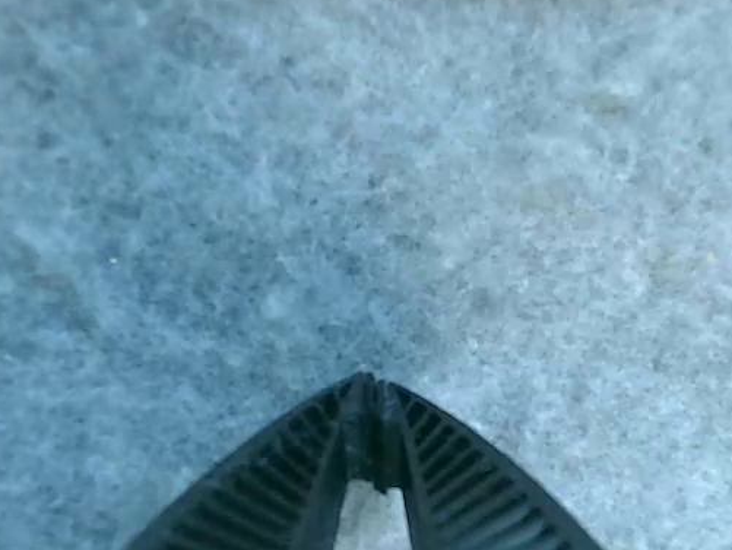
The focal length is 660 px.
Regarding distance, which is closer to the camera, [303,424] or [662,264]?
[303,424]

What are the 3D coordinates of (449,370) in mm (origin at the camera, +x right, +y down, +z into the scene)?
(16, 19, 127)

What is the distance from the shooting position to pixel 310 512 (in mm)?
91

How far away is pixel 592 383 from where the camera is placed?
0.421 ft

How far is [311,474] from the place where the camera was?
0.099 m

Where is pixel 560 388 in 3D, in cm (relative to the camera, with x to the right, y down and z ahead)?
(3.8, 2.2, 12.8)

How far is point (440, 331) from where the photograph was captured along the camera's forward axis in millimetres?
127

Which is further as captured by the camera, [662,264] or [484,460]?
[662,264]

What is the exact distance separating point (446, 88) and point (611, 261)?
47 mm

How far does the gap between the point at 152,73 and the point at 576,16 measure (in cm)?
8.2

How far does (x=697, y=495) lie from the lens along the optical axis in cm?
12.9

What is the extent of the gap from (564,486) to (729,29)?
98 millimetres

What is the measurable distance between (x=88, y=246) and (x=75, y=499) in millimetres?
46

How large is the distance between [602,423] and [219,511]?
0.252ft

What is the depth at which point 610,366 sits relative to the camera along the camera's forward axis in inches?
5.06

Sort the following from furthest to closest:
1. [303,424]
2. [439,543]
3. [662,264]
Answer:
[662,264] > [303,424] > [439,543]

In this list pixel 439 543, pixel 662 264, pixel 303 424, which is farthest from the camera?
pixel 662 264

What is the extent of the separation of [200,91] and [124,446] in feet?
0.219

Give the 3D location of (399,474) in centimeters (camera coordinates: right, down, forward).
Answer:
(0.5, 3.2, 10.7)

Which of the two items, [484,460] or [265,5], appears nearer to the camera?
[484,460]

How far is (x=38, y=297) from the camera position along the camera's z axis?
12.4 centimetres

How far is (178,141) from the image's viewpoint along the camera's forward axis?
0.412 feet

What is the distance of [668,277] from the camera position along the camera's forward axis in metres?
0.129
